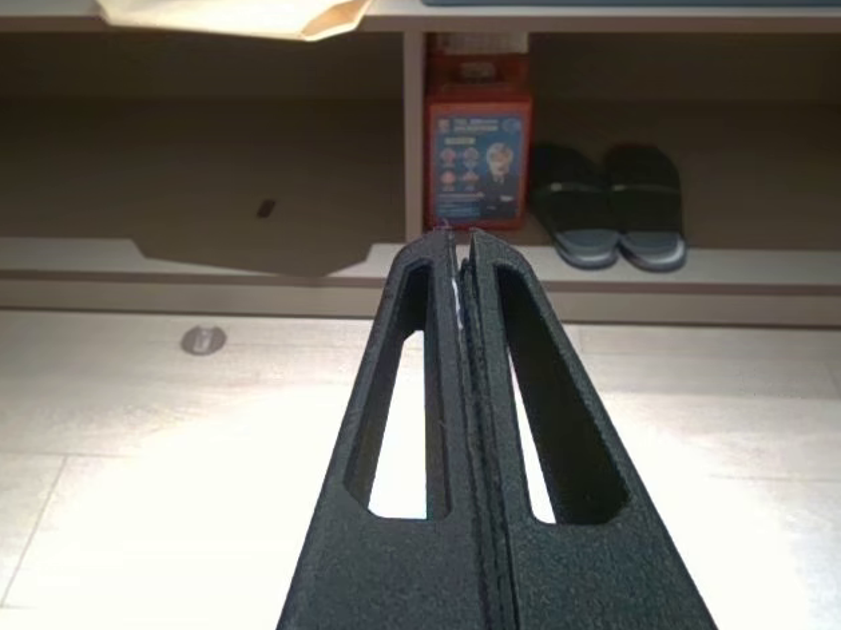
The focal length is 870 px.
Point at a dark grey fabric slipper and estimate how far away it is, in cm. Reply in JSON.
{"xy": [567, 185], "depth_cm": 122.0}
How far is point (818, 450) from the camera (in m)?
0.990
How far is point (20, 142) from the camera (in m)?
1.413
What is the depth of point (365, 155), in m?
1.349
